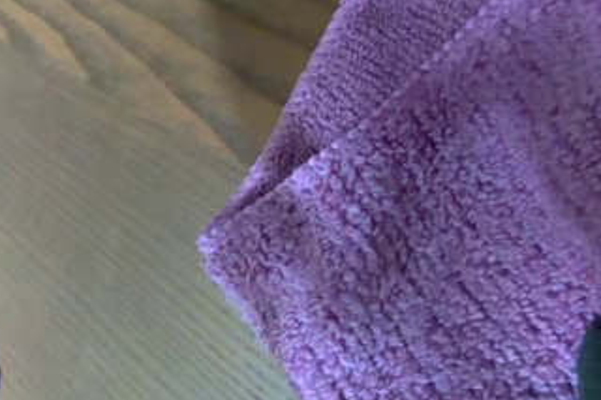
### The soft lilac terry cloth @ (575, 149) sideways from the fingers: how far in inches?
right 2 in

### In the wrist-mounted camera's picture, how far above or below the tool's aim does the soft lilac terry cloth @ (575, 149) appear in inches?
up 1 in

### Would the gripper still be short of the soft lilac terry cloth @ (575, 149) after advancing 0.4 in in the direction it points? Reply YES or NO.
YES

